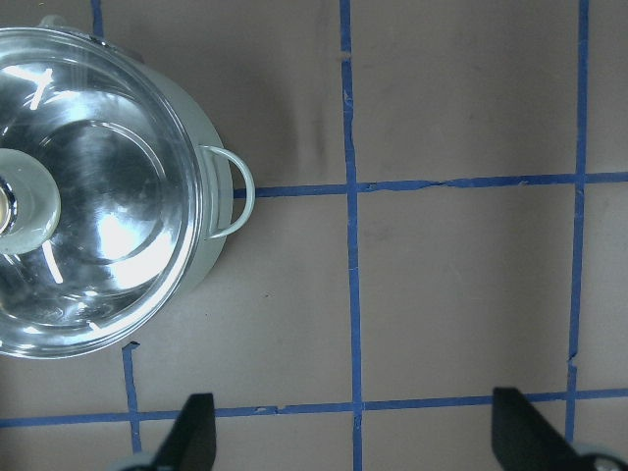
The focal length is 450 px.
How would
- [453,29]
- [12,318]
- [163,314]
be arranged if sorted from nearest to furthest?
[12,318] < [453,29] < [163,314]

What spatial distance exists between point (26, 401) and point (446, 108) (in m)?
0.542

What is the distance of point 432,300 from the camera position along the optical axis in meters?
0.481

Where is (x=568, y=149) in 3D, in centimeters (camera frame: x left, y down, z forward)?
(-25.4, -8.5, 46.2)

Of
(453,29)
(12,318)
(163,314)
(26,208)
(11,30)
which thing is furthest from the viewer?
(163,314)

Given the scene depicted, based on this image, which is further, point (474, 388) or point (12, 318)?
point (474, 388)

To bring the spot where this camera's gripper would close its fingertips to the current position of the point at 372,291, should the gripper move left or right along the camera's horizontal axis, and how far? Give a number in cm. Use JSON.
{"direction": "right", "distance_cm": 4.5}

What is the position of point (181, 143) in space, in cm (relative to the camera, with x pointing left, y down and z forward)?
(10.1, -6.5, 33.1)

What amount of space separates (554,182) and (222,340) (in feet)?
1.260

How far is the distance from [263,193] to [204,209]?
0.127 m

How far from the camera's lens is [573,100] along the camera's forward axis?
1.496 feet

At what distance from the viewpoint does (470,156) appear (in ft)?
1.515

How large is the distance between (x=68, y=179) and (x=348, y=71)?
0.284m

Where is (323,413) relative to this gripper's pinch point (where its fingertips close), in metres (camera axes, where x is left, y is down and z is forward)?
(0.007, 0.138, 0.336)

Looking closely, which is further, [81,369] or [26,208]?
[81,369]

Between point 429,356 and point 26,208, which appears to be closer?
point 26,208

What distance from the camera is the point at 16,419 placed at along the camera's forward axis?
1.610 ft

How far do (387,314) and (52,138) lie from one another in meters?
0.362

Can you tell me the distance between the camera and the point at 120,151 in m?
0.413

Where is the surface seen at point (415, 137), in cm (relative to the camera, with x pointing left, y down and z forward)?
(-9.7, -9.6, 45.9)

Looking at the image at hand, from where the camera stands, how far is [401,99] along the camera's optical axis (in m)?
0.454

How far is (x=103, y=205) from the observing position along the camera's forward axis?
421 millimetres

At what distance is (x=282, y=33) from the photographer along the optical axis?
0.443 m

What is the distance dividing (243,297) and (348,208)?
0.144 meters

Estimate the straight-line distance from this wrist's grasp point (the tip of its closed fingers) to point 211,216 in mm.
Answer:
225

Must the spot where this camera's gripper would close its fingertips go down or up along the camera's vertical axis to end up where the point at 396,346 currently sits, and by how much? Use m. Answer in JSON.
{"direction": "down", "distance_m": 0.063}

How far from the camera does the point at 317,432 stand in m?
0.499
